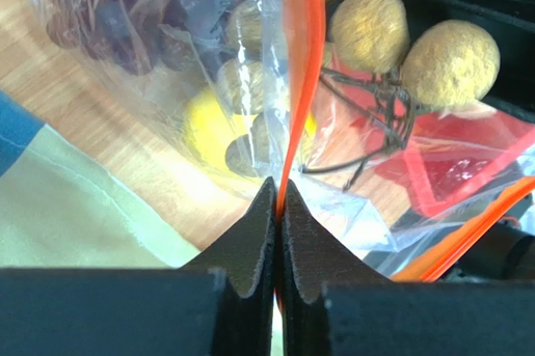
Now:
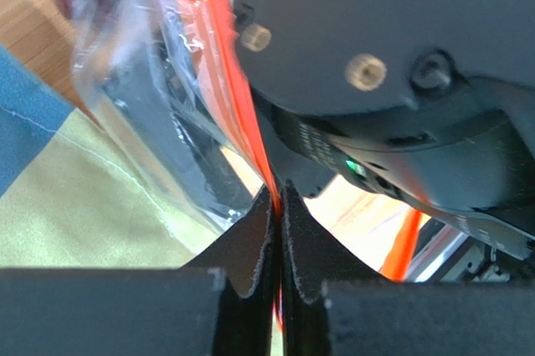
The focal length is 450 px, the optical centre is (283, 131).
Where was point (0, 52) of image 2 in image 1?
out of view
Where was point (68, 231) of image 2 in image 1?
[38, 240]
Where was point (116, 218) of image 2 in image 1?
[86, 228]
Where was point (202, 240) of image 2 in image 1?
[170, 248]
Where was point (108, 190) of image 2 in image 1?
[78, 201]
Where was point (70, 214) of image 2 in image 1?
[40, 224]
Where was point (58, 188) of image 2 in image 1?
[29, 200]
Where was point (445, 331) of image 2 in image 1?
on the gripper
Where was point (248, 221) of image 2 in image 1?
on the gripper
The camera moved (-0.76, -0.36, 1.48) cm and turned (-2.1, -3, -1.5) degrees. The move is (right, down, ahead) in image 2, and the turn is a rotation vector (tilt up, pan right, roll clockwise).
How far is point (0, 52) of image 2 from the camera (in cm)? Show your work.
Match in image 1: out of view, so can't triangulate
Depth ≈ 19.1 cm
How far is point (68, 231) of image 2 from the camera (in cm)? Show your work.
Match in image 1: (38, 240)
Lens distortion: small
Corrected for the turn = (38, 240) rotated by (2.1, 3, 1.5) degrees = (67, 214)
Disparity in y = 214 - 231 = -17 px
Pixels from centre = 214 - 131 = 83 px
Depth = (focal length * move down - pixels from centre * move ahead) / disparity = (450 * (-0.36) - 83 * 1.48) / (-17) = (-162 - 122.84) / (-17) = -284.84 / (-17) = 16.8 cm
